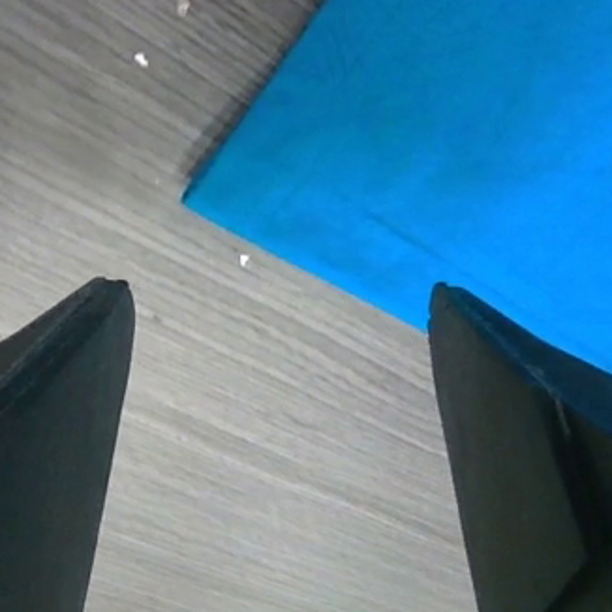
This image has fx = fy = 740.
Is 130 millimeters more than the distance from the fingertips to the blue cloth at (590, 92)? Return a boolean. True
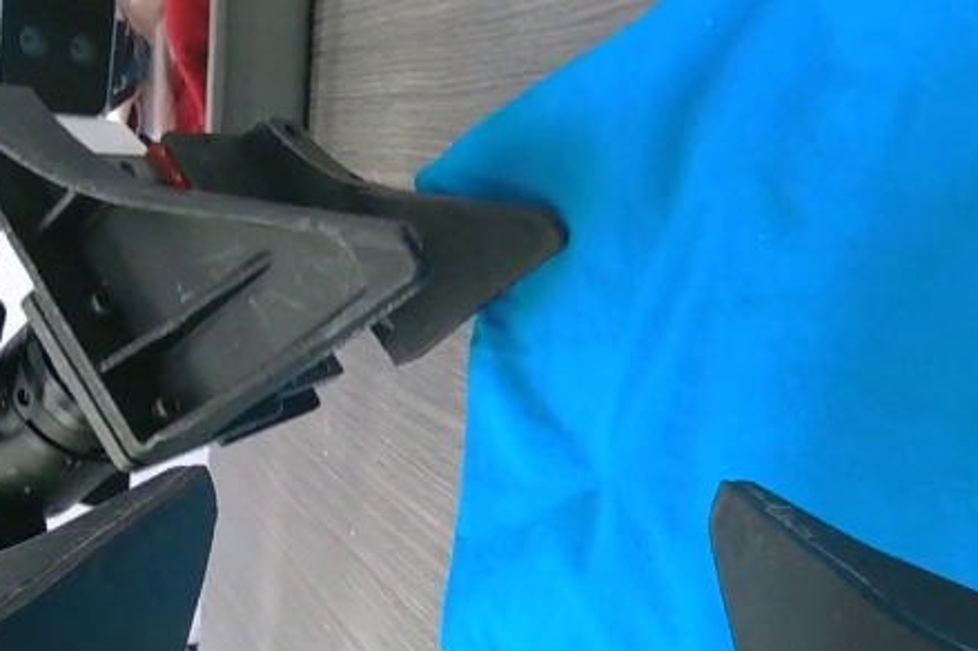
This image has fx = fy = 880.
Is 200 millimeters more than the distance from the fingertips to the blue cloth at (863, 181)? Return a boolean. True
